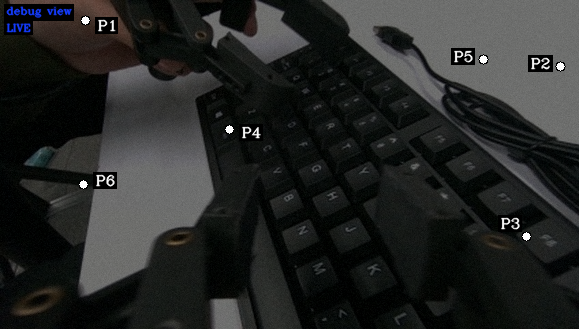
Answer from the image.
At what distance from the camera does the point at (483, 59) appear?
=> 7.9 inches
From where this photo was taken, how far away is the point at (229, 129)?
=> 7.6 inches
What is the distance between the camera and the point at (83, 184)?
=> 46.1 inches
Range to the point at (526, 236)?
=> 4.1 inches
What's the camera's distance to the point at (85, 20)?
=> 7.1 inches
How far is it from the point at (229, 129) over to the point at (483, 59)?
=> 7.1 inches
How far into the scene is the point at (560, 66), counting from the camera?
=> 7.1 inches
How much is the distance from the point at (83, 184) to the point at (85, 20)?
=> 48.0 inches
